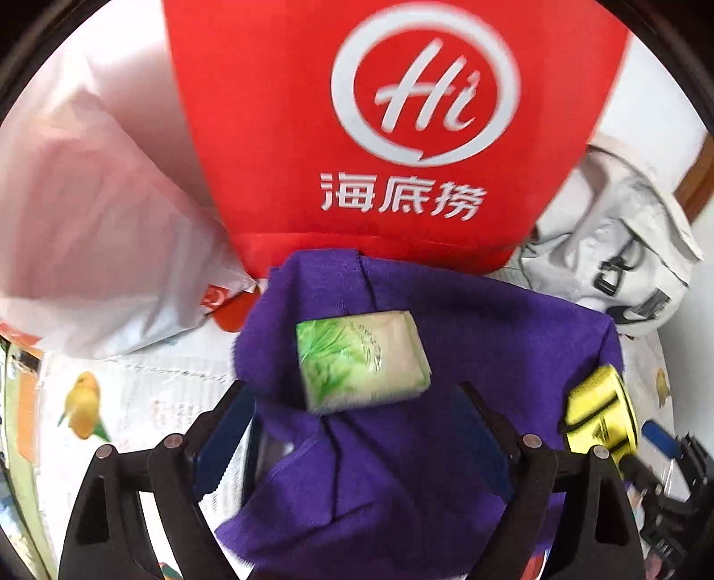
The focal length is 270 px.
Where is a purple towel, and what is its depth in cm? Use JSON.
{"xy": [401, 446], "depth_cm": 16.1}
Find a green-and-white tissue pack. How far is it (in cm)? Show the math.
Pixel: (364, 359)
Endpoints: (299, 370), (423, 349)
Size in pixels = sqrt((423 - 299)**2 + (370 - 349)**2) = 126 px
Physical size ~ 7.6 cm
Depth = focal length * physical size / size in pixels = 270 * 7.6 / 126 = 16.3 cm
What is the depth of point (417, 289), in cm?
19.3
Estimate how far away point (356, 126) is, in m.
0.105
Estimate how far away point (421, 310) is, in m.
0.202
